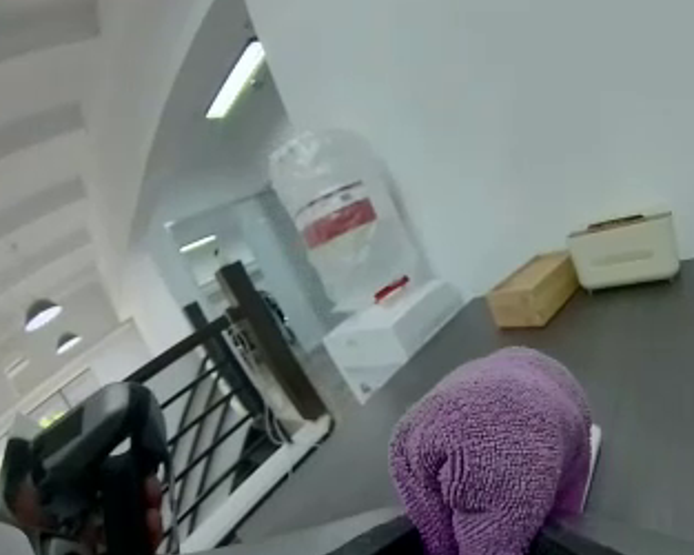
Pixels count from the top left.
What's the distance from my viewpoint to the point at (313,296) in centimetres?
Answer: Approx. 453.3cm.
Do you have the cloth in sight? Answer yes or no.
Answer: Yes.
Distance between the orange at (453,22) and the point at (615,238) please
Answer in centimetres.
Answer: No orange in view.
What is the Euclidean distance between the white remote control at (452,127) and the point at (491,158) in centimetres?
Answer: Not found.
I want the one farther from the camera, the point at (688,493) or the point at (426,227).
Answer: The point at (426,227).
